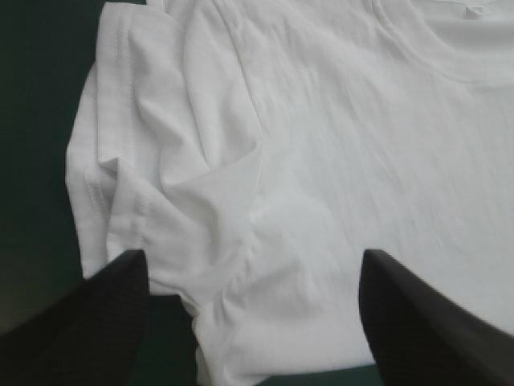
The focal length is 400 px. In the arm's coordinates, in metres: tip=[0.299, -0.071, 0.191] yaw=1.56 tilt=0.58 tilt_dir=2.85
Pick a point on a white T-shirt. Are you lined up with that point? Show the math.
White T-shirt: pixel (345, 137)
Where the gripper would land: (225, 267)
Offset right in the image ≈ 0.079 m
Offset up in the image ≈ 0.078 m
Image right, in the arm's axes = (cos(yaw), sin(yaw)) = (cos(1.56), sin(1.56)) = (0.011, 1.000)
Image up, in the arm's axes = (-sin(yaw), cos(yaw)) = (-1.000, 0.011)
Move = offset right * image right + offset up * image up = 0.079 * (0.011, 1.000) + 0.078 * (-1.000, 0.011) = (-0.077, 0.080) m
New position = tip + move = (0.299, -0.071) + (-0.077, 0.080) = (0.222, 0.009) m
Length of the move = sqrt((-0.077)^2 + 0.080^2) = 0.111 m
Lined up (within 0.02 m)? 0.111 >= 0.02, so no
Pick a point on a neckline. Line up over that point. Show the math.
Neckline: pixel (434, 48)
Where the gripper would land: (225, 267)
Offset right in the image ≈ 0.147 m
Offset up in the image ≈ 0.142 m
Image right, in the arm's axes = (cos(yaw), sin(yaw)) = (cos(1.56), sin(1.56)) = (0.011, 1.000)
Image up, in the arm's axes = (-sin(yaw), cos(yaw)) = (-1.000, 0.011)
Move = offset right * image right + offset up * image up = 0.147 * (0.011, 1.000) + 0.142 * (-1.000, 0.011) = (-0.140, 0.149) m
New position = tip + move = (0.299, -0.071) + (-0.140, 0.149) = (0.159, 0.078) m
Length of the move = sqrt((-0.140)^2 + 0.149^2) = 0.204 m
Lined up to begin with (within 0.02 m)? 0.204 >= 0.02, so no
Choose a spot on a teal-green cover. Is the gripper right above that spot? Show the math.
Teal-green cover: pixel (40, 121)
Where the gripper would land: (225, 267)
Offset right in the image ≈ -0.102 m
Offset up in the image ≈ 0.084 m
Image right, in the arm's axes = (cos(yaw), sin(yaw)) = (cos(1.56), sin(1.56)) = (0.011, 1.000)
Image up, in the arm's axes = (-sin(yaw), cos(yaw)) = (-1.000, 0.011)
Move = offset right * image right + offset up * image up = -0.102 * (0.011, 1.000) + 0.084 * (-1.000, 0.011) = (-0.085, -0.101) m
New position = tip + move = (0.299, -0.071) + (-0.085, -0.101) = (0.214, -0.172) m
Length of the move = sqrt((-0.085)^2 + (-0.101)^2) = 0.132 m
Lined up (within 0.02 m)? 0.132 >= 0.02, so no
